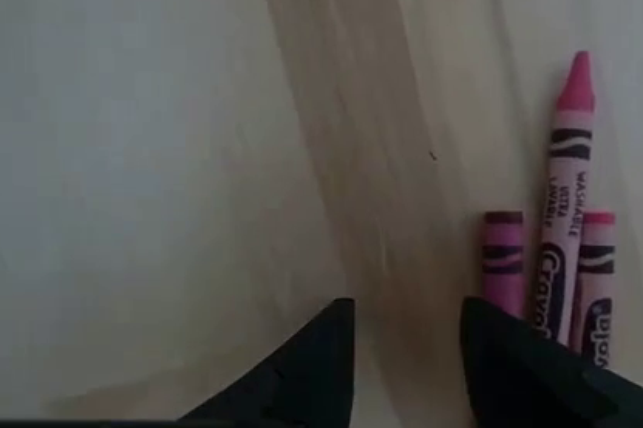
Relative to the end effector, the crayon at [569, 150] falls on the right.
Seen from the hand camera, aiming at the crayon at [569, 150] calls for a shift up.
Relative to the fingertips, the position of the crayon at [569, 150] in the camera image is higher.
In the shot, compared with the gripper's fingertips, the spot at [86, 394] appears lower.
